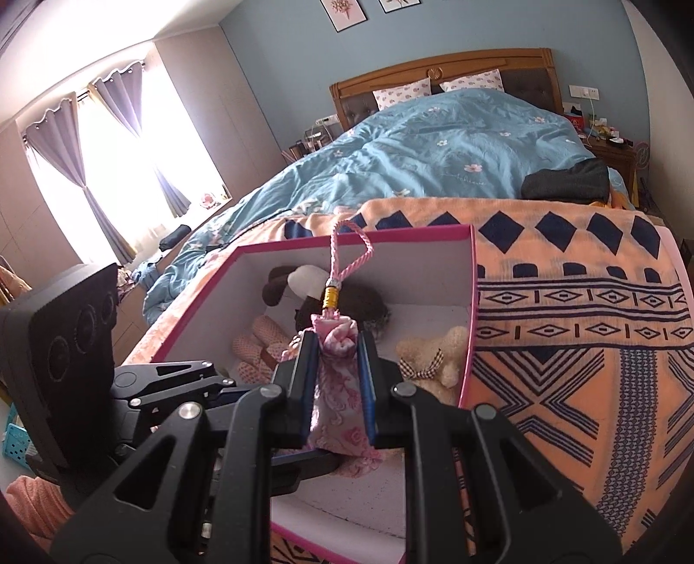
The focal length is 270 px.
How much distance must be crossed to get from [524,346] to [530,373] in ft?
0.097

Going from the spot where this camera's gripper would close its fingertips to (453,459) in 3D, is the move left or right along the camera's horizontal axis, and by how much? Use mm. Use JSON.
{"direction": "right", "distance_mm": 27}

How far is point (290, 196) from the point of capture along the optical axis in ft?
3.809

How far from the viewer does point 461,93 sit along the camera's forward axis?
3.795 feet

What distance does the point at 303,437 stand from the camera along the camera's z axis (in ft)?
0.216

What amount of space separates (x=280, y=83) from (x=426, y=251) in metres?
2.677

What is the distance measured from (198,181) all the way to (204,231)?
1.474 meters

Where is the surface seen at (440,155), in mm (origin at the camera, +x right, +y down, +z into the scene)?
(387, -437, 874)

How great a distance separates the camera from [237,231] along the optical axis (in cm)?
107.5

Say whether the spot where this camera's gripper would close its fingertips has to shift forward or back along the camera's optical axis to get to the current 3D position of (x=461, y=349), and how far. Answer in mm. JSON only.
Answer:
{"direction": "forward", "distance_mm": 48}

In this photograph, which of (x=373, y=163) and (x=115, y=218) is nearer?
(x=373, y=163)

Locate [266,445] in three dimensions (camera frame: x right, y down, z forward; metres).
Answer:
(-0.019, 0.047, 0.060)

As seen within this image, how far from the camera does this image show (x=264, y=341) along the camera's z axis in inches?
11.65

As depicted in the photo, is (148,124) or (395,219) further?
(148,124)

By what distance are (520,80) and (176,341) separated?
2020 mm

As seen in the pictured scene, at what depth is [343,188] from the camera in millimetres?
856

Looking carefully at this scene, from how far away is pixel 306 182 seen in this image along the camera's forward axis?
1.211m

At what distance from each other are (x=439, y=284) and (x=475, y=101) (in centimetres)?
141.3

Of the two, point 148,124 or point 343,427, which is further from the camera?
point 148,124

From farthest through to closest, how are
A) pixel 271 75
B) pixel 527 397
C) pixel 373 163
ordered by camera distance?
pixel 271 75 → pixel 373 163 → pixel 527 397

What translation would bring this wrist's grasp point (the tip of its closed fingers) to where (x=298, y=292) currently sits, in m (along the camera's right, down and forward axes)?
(-0.041, -0.016, 0.150)

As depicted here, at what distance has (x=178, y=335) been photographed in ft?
0.866

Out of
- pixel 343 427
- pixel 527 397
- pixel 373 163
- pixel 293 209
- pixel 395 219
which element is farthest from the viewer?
pixel 373 163

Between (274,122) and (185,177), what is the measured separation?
42.78 inches

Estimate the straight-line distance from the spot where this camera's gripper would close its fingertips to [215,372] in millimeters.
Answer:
96

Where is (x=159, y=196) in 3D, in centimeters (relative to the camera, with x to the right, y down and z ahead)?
(-164.0, -70.8, 200.7)

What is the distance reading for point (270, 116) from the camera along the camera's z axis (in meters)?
2.441
